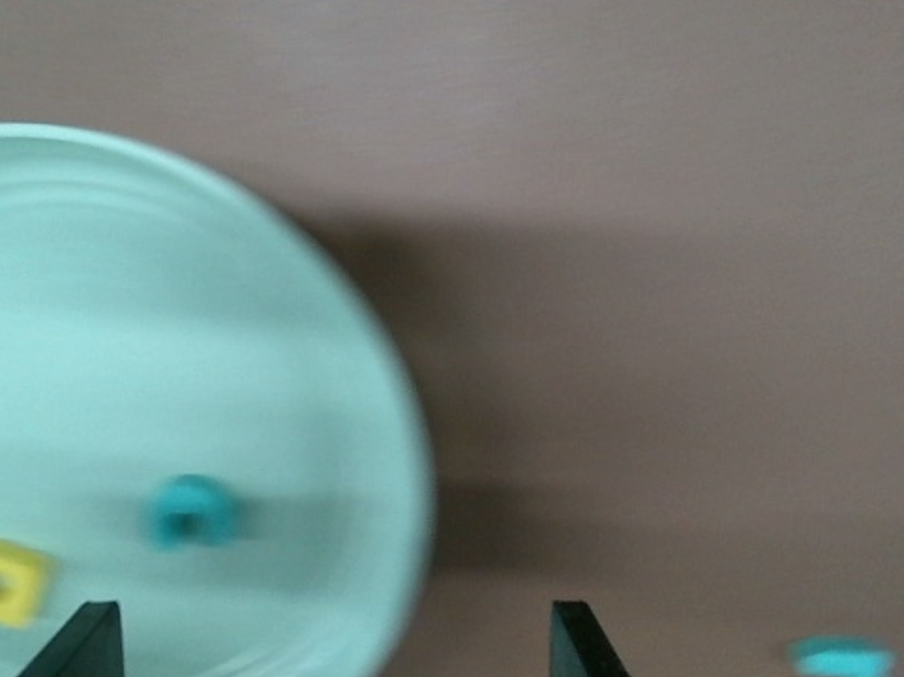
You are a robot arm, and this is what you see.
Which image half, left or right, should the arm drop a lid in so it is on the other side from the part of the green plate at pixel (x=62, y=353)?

right

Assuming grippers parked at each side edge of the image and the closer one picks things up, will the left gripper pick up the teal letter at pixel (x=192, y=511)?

yes

